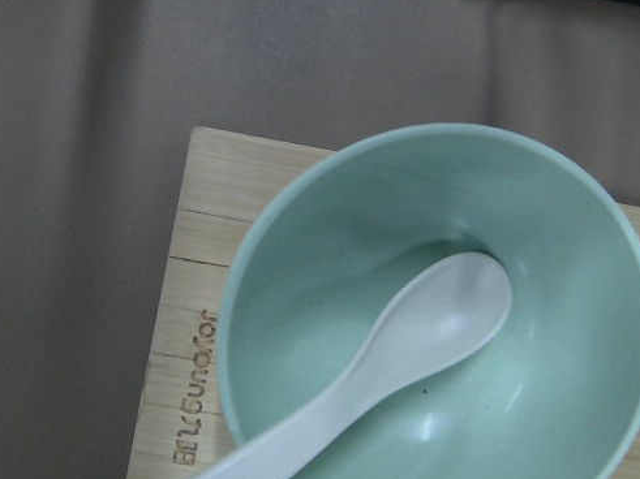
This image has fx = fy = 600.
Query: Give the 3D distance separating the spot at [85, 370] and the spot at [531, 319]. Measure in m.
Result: 0.199 m
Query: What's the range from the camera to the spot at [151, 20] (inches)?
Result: 11.7 in
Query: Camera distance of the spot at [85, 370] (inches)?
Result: 11.0 in
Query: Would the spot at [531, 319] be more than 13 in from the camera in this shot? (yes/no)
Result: no
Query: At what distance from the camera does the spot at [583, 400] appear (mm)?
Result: 206 mm
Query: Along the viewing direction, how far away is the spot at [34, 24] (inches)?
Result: 11.5 in
